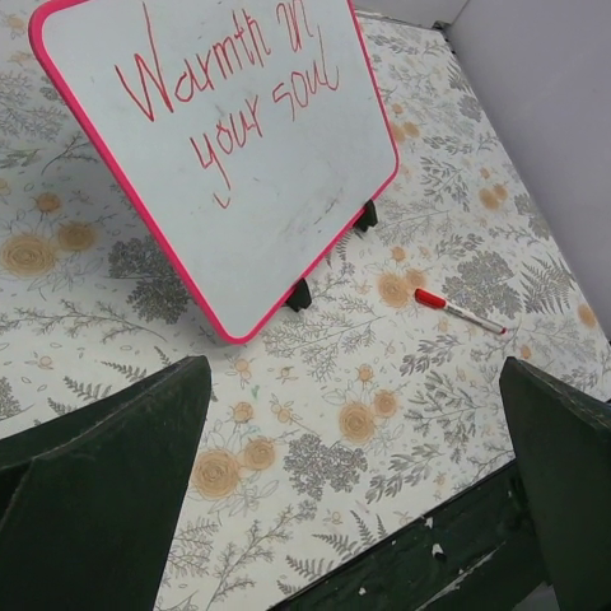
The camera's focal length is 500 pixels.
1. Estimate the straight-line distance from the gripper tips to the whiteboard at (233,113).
About 343mm from the whiteboard at (233,113).
